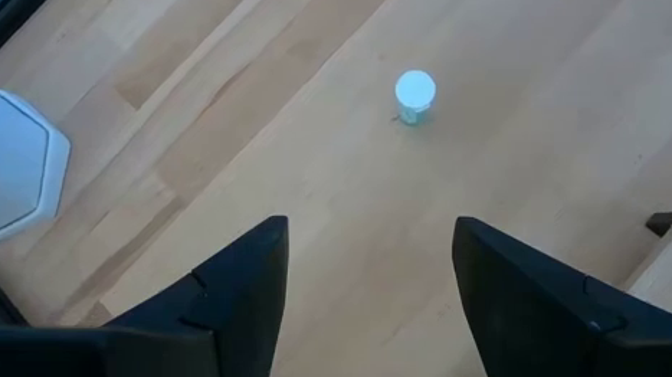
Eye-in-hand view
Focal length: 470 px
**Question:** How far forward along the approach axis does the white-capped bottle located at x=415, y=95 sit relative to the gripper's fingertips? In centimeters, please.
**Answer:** 21.4 cm.

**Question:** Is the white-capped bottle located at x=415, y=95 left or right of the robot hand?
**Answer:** right

